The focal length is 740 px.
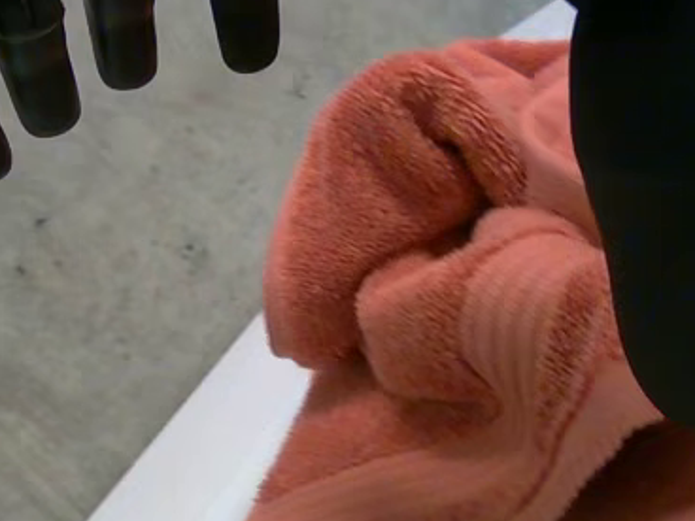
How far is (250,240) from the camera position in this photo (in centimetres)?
62.5

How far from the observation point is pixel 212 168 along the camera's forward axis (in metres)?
0.622

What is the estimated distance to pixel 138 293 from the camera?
550 millimetres

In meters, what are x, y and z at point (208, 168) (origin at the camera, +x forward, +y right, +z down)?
(0.619, -0.116, -0.076)

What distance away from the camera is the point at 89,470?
49.1cm

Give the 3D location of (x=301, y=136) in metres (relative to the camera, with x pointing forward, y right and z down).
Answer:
(0.690, -0.044, -0.112)

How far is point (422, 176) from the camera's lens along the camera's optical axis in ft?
0.755

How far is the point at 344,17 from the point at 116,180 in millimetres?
321

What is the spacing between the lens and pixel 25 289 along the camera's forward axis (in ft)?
1.632

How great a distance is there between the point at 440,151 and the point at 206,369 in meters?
0.381

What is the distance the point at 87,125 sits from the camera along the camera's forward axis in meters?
0.560

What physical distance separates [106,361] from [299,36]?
37.2 centimetres

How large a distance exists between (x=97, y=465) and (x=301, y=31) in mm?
447

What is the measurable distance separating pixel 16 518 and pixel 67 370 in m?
0.105

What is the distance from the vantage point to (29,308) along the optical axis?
0.496 metres

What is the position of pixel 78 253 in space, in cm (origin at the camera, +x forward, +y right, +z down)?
(52.8, -19.7, -0.5)

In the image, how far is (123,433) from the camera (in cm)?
51.3

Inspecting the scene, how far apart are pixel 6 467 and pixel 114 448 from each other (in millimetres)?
76
